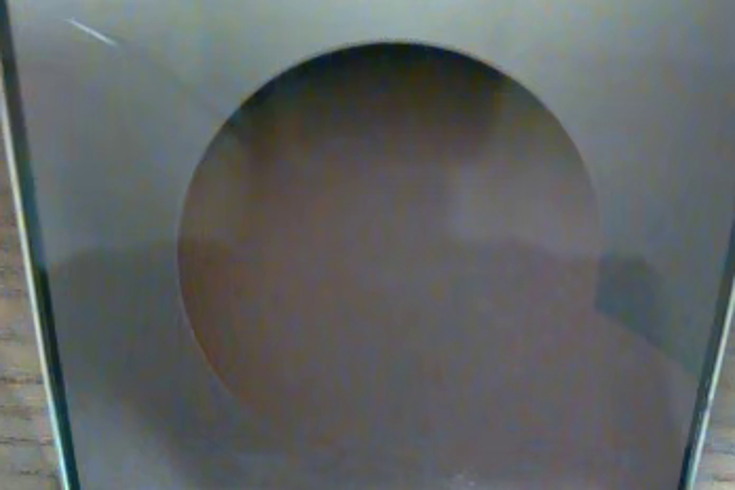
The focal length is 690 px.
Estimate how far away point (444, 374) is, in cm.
8.7
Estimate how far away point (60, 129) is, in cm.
7.4
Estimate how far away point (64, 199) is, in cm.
7.6
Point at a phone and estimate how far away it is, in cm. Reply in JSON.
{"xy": [387, 170], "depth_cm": 7.8}
